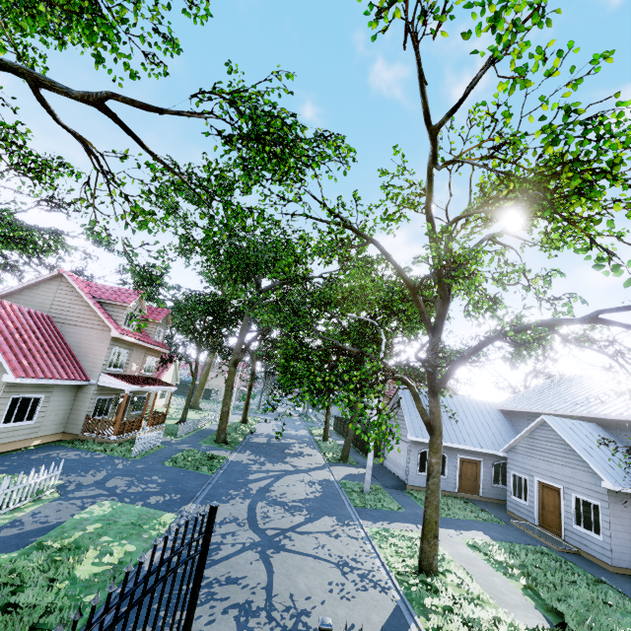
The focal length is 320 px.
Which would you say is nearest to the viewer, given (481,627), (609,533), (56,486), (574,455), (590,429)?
(481,627)

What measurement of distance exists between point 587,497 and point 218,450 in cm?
2073

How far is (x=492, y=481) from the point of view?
20406 millimetres

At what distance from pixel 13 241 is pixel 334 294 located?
14.8 m

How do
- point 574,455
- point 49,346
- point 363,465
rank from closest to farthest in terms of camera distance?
point 574,455 → point 49,346 → point 363,465

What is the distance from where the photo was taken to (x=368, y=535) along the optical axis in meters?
12.3

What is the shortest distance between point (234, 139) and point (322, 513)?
1460 cm

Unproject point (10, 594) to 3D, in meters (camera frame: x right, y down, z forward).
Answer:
(-5.97, 5.45, 6.18)

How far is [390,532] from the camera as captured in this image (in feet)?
42.1

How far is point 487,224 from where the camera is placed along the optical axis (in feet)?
35.3

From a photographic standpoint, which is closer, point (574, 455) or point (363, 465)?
point (574, 455)

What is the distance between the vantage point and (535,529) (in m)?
15.4

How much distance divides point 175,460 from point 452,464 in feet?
55.8

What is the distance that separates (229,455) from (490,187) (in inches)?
850

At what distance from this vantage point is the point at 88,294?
19.5m

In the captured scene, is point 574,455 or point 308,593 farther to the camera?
point 574,455

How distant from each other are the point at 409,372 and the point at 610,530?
1651 centimetres

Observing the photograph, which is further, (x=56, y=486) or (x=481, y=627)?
(x=56, y=486)

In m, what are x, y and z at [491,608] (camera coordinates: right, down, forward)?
(4.89, 8.16, 8.77)

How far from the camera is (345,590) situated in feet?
28.1

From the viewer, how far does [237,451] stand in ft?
77.4

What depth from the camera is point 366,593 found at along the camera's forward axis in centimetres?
859

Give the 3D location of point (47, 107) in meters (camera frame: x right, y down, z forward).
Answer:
(-5.36, -4.15, 6.31)
